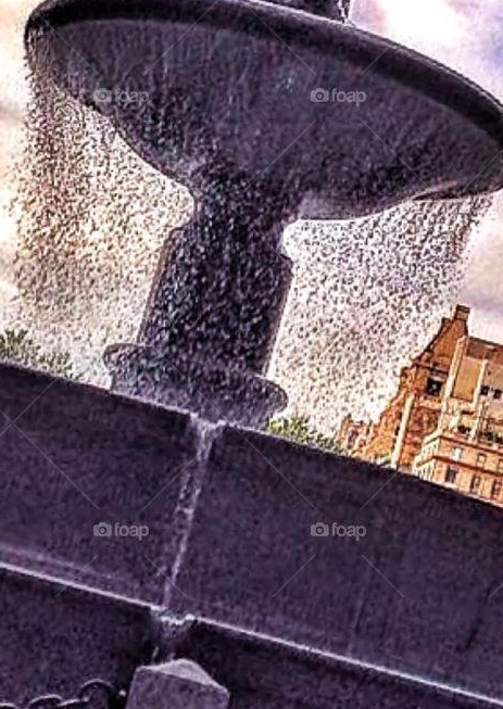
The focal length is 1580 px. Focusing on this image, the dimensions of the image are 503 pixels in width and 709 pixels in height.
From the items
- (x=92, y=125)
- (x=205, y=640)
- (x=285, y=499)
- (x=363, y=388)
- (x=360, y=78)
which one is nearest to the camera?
(x=205, y=640)

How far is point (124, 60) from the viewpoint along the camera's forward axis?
8.80m

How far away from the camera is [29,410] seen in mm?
6068

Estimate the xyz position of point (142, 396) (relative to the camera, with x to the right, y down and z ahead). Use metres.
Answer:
(-0.57, 0.22, 8.31)

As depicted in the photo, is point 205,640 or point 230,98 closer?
point 205,640

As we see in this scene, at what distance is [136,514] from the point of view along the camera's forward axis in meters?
5.95

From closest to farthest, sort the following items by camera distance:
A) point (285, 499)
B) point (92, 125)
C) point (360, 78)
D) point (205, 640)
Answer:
point (205, 640)
point (285, 499)
point (360, 78)
point (92, 125)

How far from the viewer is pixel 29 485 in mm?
5984

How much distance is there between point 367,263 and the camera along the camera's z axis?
10.3 meters

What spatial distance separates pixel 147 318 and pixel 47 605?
3889 millimetres

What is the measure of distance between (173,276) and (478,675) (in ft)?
10.9

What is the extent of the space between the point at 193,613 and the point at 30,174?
17.1 feet

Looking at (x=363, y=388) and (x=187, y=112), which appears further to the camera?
(x=363, y=388)

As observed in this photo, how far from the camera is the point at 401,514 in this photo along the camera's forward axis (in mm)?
6081

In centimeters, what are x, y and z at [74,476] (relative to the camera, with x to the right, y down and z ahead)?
(-67, 46, 600)

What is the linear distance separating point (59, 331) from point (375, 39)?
3563 millimetres

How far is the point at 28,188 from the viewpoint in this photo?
10.4 meters

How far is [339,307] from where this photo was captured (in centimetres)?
1053

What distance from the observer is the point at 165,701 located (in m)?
4.27

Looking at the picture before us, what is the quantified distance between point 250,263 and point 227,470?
2.88m

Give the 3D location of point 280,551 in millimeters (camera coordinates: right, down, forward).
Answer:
(110, 730, 5936)

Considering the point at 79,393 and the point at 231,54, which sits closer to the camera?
the point at 79,393

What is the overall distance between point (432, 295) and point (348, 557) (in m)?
4.66
